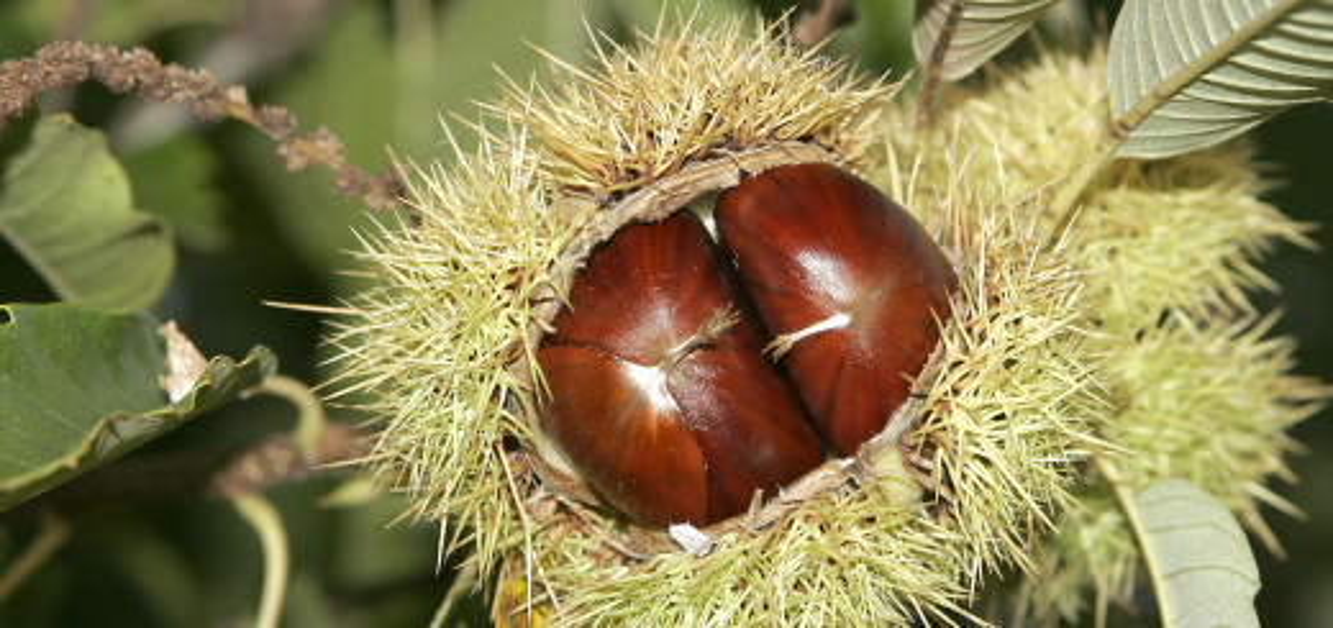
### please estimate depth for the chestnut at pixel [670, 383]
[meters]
Close to 0.180 metres.

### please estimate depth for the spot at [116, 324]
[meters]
Close to 0.189 metres.

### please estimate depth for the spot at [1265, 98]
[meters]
Close to 0.185 metres.

